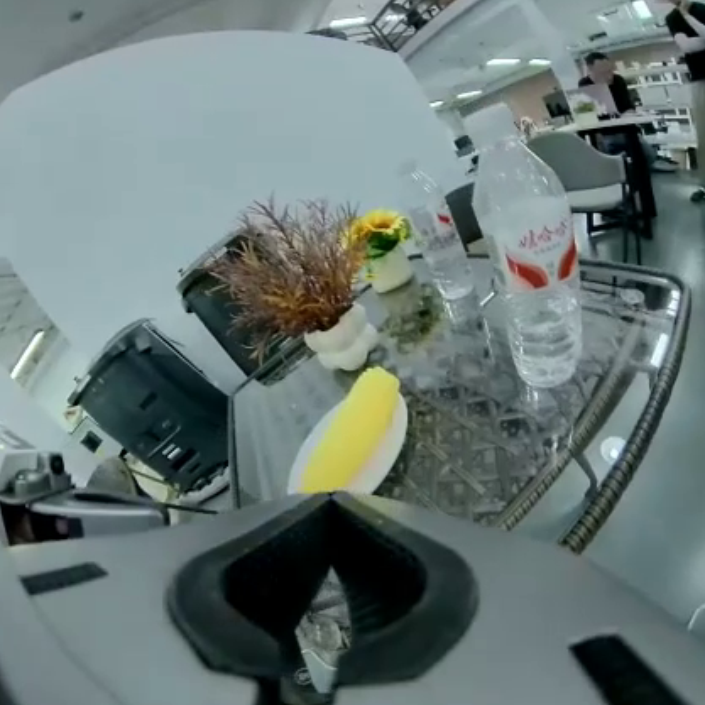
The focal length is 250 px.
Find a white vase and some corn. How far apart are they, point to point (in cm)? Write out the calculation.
White vase: pixel (344, 347), depth ≈ 38.0 cm
Corn: pixel (350, 437), depth ≈ 25.2 cm
Offset across the image ≈ 10.3 cm
Depth offset = 38.0 − 25.2 = 12.8 cm
Total distance = √(offset across the image² + depth offset²) = √(10.3² + 12.8²) = 16.4 cm
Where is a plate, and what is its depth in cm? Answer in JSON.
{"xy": [369, 475], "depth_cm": 23.8}
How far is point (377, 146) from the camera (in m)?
1.583
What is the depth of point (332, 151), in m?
1.489
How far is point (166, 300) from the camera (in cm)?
154.2
